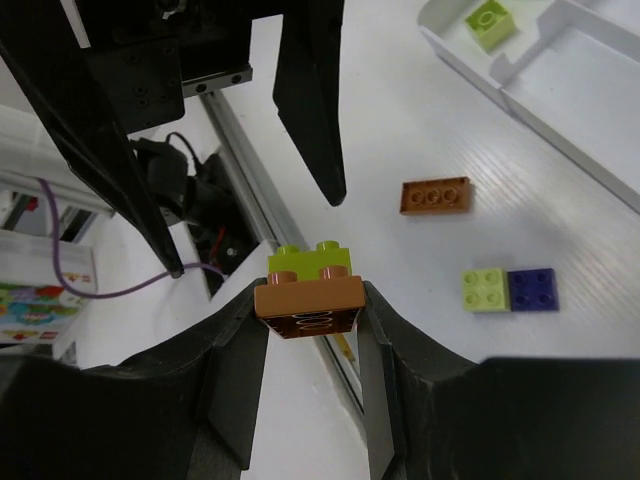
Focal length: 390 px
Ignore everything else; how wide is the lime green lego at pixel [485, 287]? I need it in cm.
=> Around 3.2 cm.
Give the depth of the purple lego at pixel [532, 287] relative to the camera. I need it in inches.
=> Around 11.6 in.
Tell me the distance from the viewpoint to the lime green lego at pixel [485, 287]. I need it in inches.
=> Around 11.7 in.
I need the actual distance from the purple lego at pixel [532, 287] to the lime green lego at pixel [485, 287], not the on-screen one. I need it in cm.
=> Around 3.5 cm.
